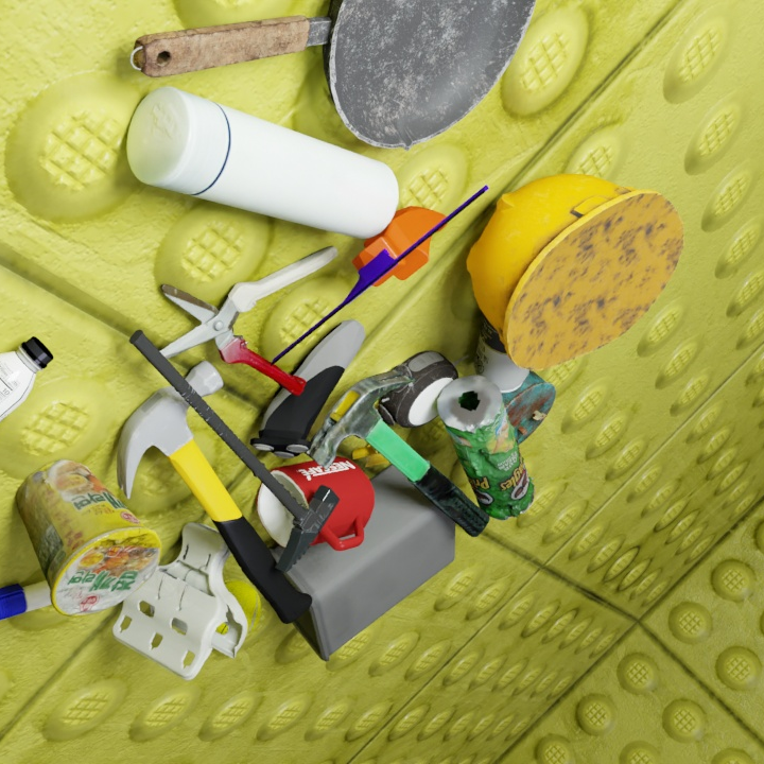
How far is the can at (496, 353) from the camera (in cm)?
111.4
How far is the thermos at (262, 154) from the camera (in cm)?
72.0
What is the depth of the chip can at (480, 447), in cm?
112.3
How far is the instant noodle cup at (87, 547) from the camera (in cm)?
82.0
